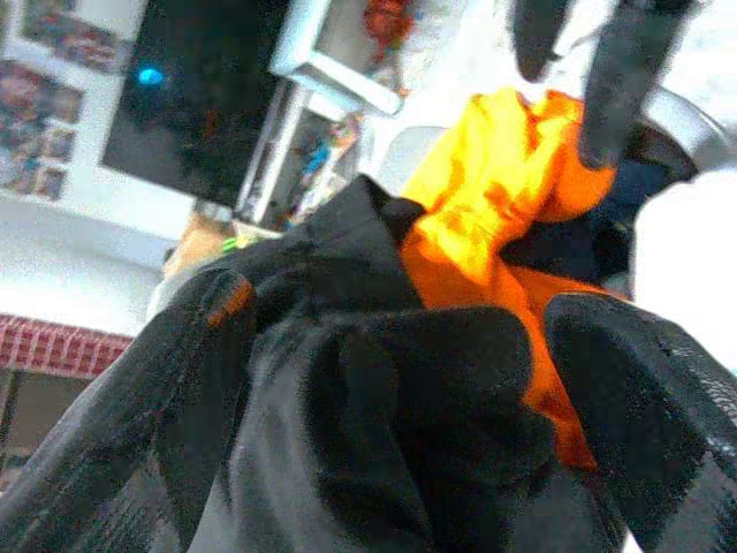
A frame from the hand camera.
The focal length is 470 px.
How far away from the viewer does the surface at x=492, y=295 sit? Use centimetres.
23.3 centimetres

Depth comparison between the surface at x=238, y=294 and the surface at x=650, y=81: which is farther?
the surface at x=650, y=81

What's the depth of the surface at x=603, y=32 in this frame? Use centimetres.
14.7 centimetres

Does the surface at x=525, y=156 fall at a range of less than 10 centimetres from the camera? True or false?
false

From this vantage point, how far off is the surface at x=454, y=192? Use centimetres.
30.6 centimetres

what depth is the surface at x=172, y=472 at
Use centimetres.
6.4 centimetres

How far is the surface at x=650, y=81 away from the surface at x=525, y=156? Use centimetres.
10.1 centimetres

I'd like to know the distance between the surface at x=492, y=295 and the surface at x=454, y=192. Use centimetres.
9.7 centimetres

